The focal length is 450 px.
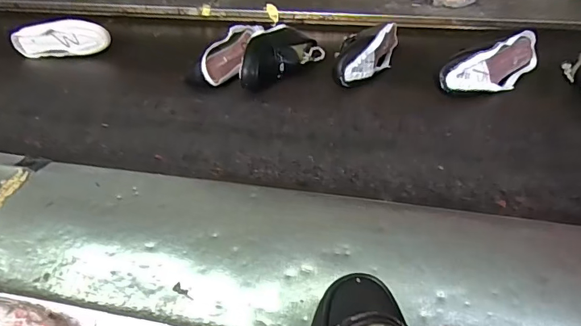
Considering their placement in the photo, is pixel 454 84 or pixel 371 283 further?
pixel 454 84

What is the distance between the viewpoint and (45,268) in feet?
1.704

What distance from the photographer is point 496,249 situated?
503mm

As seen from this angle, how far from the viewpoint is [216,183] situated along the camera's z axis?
61.4 centimetres

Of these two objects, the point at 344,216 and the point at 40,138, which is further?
the point at 40,138

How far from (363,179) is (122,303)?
14.50 inches

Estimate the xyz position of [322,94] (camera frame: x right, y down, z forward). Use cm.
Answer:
(6.3, -13.4, 88.4)

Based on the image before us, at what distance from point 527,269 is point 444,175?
21.2 cm

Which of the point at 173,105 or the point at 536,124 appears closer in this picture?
the point at 536,124

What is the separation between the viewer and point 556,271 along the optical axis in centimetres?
47.9

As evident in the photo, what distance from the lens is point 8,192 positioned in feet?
2.068

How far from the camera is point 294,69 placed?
92.8 centimetres

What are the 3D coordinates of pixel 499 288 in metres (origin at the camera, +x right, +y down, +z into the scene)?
(0.213, 0.128, 0.461)

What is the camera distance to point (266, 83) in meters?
0.895

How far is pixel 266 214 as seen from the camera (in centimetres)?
55.7

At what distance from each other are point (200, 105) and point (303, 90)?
0.204 m

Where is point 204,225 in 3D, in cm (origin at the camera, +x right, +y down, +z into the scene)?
(-10.5, 7.7, 55.4)

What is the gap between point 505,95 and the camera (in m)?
0.847

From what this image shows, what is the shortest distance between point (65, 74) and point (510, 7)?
1084mm

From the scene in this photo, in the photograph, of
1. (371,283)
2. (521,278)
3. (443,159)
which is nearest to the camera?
(371,283)

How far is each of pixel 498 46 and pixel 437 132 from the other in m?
0.230

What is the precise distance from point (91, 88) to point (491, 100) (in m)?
0.810

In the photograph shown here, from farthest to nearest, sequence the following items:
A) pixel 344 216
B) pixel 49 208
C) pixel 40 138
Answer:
pixel 40 138
pixel 49 208
pixel 344 216
